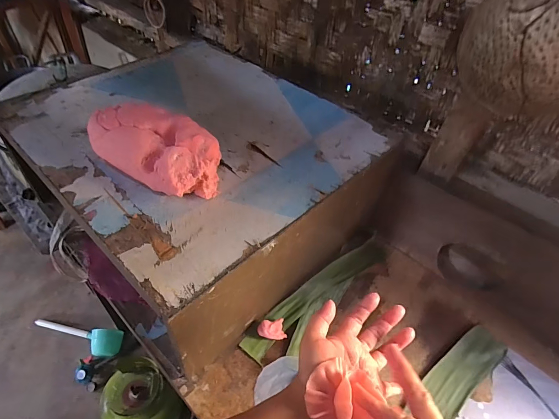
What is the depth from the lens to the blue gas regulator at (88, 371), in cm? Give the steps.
Opposite edges: (90, 355), (90, 391)
True size across the view ≈ 13.9 cm
Size in the image = 391 − 355 = 36 px
Focal length ≈ 330 px
Depth = focal length × true size / size in the image = 330 × 13.9 / 36 = 127.4 cm
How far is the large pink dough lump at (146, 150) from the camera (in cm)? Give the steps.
Opposite edges: (87, 125), (218, 168)
True size across the view ≈ 20.7 cm
Size in the image = √((218 − 87)² + (168 − 125)²) = 138 px
Depth = focal length × true size / size in the image = 330 × 20.7 / 138 = 49.5 cm
